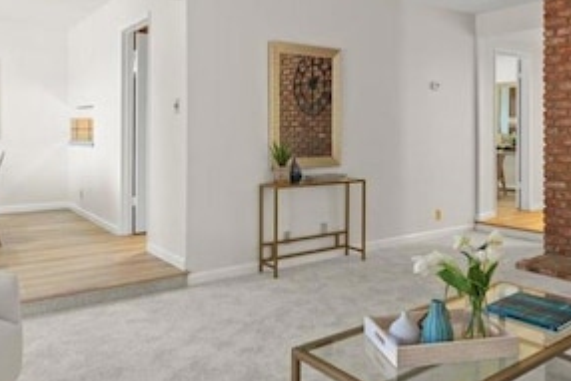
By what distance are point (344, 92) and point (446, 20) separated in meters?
1.69

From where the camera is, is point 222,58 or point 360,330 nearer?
point 360,330

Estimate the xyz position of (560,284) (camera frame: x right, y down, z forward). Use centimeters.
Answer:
(199, 66, 406)

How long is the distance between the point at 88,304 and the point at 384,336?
2386 mm

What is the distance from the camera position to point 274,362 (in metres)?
2.84

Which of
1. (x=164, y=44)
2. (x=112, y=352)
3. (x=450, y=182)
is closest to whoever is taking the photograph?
(x=112, y=352)

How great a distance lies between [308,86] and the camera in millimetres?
4623

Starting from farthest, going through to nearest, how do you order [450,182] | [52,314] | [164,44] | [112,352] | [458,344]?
[450,182] → [164,44] → [52,314] → [112,352] → [458,344]

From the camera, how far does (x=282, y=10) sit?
4.40m

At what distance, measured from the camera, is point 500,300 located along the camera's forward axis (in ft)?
8.13

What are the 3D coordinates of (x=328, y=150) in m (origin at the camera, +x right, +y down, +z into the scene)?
(0.38, -0.37, 4.83)

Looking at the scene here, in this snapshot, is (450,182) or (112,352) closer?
(112,352)

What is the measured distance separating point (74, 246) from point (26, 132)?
104 inches

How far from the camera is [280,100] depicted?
4.46m

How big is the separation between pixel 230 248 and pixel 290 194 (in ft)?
2.30

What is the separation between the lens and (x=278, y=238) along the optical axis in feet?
15.0

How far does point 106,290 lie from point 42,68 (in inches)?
169

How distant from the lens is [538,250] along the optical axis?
209 inches

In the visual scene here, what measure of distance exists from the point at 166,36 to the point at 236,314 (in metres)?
2.17

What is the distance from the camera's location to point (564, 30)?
4360mm

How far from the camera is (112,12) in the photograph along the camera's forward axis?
18.5 feet

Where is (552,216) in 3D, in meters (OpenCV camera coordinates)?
(2.23, 0.20, 4.61)

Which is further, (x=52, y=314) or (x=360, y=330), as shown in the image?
(x=52, y=314)
